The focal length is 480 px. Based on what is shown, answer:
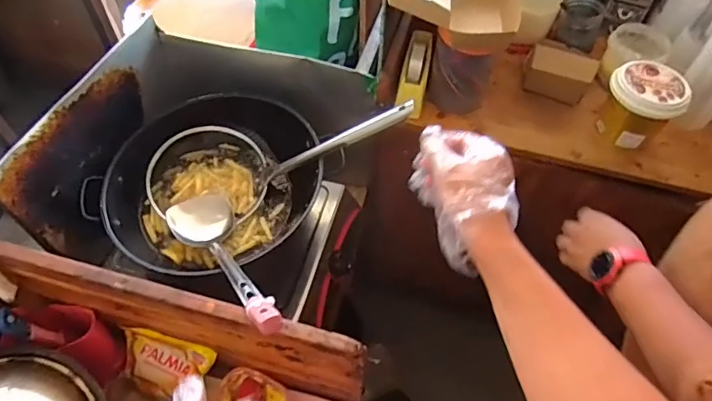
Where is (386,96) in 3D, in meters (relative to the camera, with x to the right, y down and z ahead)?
(0.057, -0.194, 0.905)

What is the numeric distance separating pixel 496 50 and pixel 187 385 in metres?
0.706

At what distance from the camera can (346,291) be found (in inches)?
56.30

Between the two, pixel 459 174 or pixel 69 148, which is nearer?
pixel 459 174

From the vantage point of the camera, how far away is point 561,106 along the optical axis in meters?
1.011

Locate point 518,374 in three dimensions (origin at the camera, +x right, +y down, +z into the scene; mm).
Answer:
(147, 157, 436)

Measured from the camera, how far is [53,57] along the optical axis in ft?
6.441

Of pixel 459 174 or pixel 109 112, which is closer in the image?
pixel 459 174

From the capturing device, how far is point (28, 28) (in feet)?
6.130

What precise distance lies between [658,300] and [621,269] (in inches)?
2.14

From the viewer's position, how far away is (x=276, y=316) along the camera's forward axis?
49.6 cm

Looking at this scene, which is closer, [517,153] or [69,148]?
[69,148]

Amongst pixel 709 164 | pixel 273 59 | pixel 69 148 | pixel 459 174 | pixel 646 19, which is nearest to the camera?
pixel 459 174

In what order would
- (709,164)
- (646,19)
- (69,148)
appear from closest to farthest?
(69,148), (709,164), (646,19)

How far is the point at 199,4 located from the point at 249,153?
69.0 centimetres

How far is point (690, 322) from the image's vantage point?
51.2cm

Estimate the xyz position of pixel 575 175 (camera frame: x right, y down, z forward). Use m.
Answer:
(0.431, -0.049, 0.951)

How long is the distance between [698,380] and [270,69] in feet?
2.335

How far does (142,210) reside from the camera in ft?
2.508

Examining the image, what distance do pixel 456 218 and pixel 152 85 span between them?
64.3 centimetres

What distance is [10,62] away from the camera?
77.74 inches

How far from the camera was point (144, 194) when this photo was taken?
77.5 centimetres

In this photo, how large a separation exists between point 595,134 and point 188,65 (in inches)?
30.55
